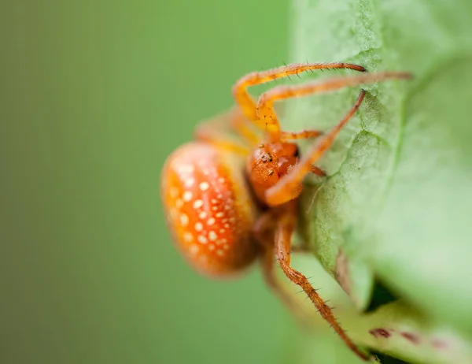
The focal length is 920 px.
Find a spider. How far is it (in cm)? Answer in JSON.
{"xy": [252, 183], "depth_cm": 4.1}
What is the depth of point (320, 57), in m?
0.04
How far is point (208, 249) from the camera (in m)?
0.04
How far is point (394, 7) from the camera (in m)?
0.03
